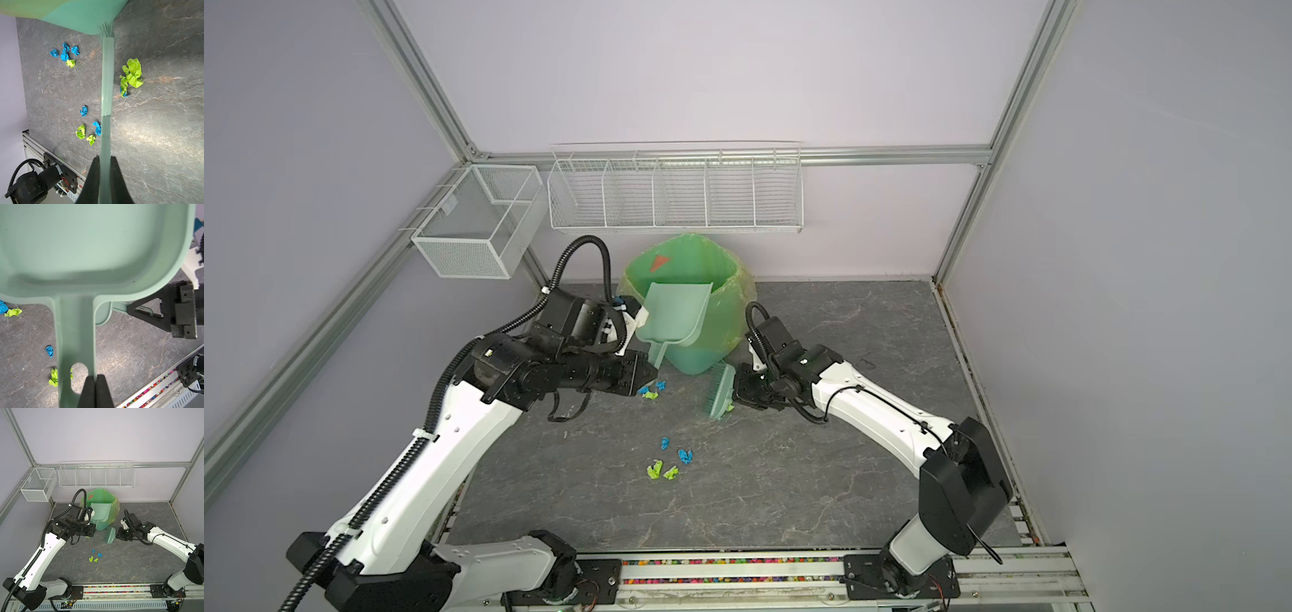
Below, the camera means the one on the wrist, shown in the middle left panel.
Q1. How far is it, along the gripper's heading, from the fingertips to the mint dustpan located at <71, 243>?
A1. 48 mm.

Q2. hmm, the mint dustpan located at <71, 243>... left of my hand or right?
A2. It's left for the mint dustpan located at <71, 243>.

